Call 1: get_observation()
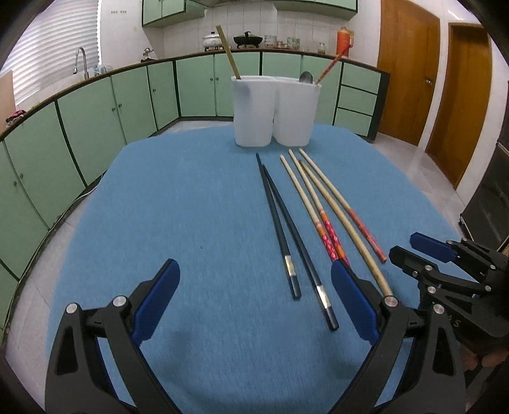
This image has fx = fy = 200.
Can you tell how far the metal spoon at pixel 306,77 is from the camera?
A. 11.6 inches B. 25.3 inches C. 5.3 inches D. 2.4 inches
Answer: A
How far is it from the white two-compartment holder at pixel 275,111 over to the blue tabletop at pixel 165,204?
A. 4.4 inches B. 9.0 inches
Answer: B
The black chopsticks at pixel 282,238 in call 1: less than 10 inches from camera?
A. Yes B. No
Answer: A
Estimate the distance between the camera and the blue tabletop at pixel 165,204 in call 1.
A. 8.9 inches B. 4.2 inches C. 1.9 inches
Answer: A
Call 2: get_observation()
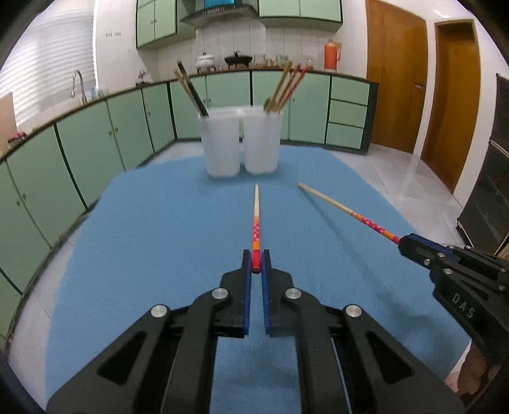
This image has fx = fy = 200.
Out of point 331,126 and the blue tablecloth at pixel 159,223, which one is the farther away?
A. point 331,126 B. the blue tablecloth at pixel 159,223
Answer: A
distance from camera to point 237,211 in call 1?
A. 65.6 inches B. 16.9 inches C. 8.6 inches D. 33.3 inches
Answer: C
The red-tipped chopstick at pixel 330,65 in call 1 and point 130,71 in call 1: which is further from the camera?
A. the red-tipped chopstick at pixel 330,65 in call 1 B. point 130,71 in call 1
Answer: B
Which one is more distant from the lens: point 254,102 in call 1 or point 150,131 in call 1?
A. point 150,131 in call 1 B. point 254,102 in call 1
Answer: A
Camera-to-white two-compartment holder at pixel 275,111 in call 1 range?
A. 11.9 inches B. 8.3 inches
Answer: A
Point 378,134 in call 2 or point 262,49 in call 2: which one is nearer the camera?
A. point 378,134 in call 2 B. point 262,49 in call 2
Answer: B
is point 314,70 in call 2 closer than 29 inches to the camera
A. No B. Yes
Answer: A
